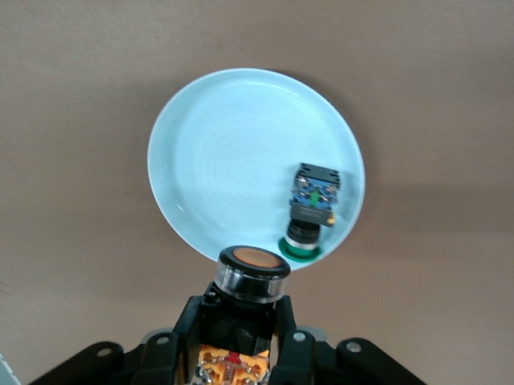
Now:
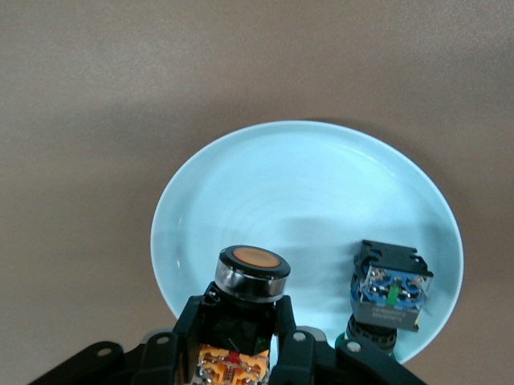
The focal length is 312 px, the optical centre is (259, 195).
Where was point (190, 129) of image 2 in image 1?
[179, 73]
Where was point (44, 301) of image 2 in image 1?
[64, 209]
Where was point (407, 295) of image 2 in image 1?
[323, 198]
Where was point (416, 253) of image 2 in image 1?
[335, 173]
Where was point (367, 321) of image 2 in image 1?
[297, 217]
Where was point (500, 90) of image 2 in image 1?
[393, 55]
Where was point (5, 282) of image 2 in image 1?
[33, 193]
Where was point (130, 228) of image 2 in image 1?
[132, 150]
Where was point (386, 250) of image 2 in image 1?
[314, 169]
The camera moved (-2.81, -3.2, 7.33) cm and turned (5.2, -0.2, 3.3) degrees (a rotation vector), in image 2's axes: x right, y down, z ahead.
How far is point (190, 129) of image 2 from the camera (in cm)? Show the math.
Match in image 1: (179, 73)
Lens distortion: small
Without the rotation = (179, 73) rotated by (-5.2, 0.2, -3.3) degrees = (177, 109)
Shift in y = 109 - 129 = -20 px
Pixels from centre = 109 - 195 = -86 px
Depth = (focal length * move down - pixels from centre * move ahead) / shift = (312 * (-3.2) - (-86) * 7.33) / (-20) = (-998.4 - (-630.38)) / (-20) = -368.02 / (-20) = 18.4 cm
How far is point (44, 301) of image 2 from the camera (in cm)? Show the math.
Match in image 1: (64, 209)
Lens distortion: small
Without the rotation = (64, 209) rotated by (-5.2, 0.2, -3.3) degrees = (66, 249)
Shift in y = 249 - 301 = -52 px
Pixels from centre = 249 - 195 = 54 px
Depth = (focal length * move down - pixels from centre * move ahead) / shift = (312 * (-3.2) - 54 * 7.33) / (-52) = (-998.4 - 395.82) / (-52) = -1394.22 / (-52) = 26.8 cm
